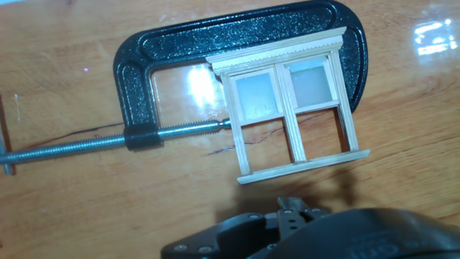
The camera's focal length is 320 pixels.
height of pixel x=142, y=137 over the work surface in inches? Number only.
1.0
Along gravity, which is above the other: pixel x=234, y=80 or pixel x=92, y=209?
pixel x=234, y=80
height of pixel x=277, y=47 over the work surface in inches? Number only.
1.2
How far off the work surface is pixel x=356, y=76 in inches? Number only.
0.6
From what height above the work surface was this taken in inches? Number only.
15.7
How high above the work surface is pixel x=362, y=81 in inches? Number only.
0.6
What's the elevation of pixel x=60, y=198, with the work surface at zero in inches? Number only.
0.0
